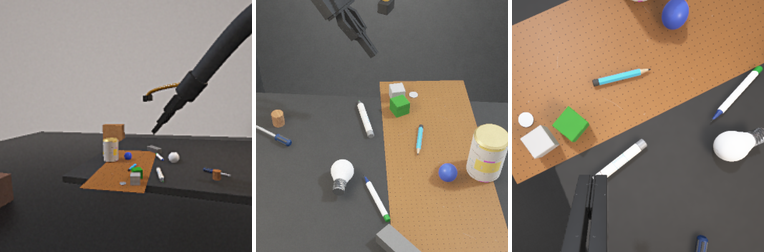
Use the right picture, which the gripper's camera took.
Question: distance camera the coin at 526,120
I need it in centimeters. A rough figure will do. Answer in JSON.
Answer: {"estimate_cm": 26}

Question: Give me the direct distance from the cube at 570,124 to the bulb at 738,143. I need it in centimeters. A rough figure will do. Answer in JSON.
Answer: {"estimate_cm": 24}

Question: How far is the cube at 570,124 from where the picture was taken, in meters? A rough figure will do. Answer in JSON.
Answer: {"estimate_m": 0.24}

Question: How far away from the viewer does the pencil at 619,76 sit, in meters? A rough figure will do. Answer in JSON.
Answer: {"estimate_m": 0.29}

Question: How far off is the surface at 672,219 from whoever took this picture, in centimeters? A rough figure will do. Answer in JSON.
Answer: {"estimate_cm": 30}

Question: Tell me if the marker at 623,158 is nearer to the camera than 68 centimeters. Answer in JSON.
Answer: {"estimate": true}

